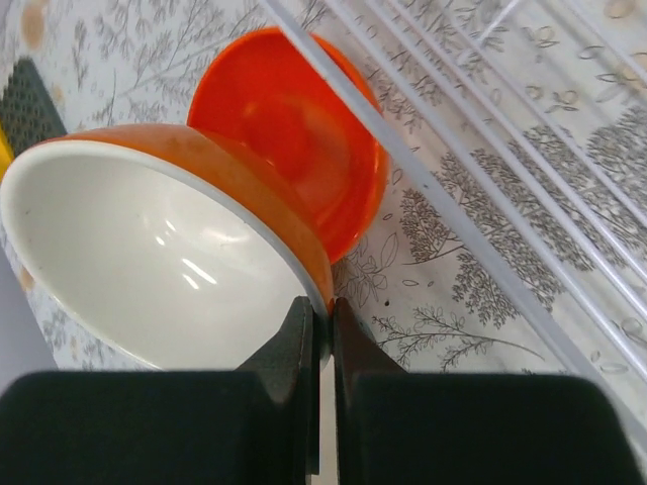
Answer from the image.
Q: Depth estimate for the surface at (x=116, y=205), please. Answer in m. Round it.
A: About 0.16 m from the camera.
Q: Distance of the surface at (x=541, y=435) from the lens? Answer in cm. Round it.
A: The camera is 3 cm from the surface at (x=541, y=435).
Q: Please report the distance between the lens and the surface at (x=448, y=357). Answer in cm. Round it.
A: Roughly 23 cm.
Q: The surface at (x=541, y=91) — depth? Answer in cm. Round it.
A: The camera is 18 cm from the surface at (x=541, y=91).
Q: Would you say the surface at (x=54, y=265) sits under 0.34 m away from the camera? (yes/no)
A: yes
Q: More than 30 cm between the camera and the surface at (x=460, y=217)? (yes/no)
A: no
